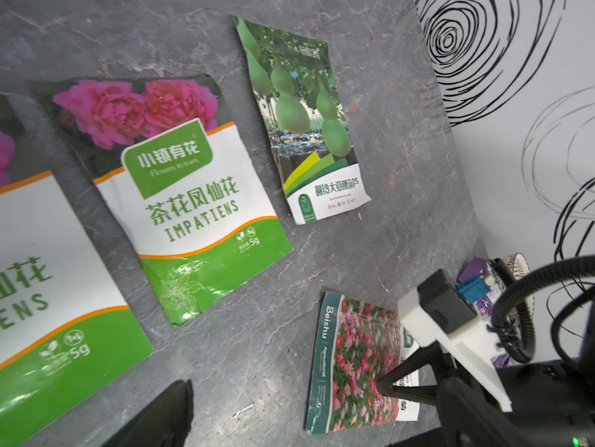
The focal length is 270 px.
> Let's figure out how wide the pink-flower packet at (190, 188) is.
0.104 m
